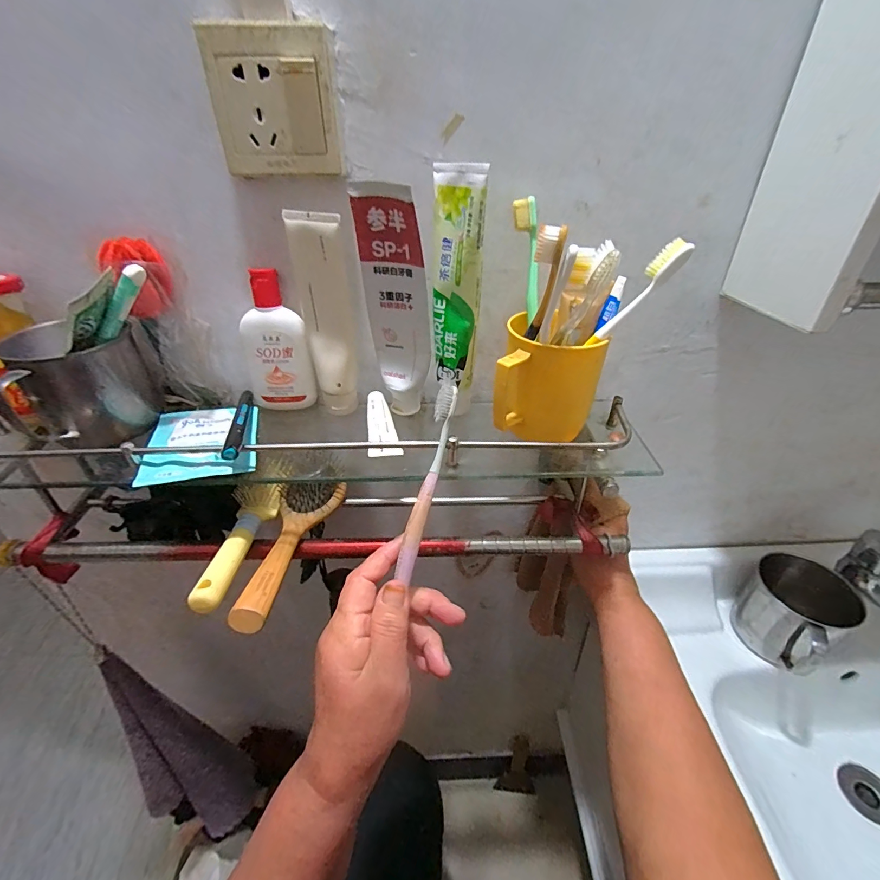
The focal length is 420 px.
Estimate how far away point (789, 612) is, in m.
0.463
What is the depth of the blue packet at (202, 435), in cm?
36.5
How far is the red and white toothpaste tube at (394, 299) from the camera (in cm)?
35.8
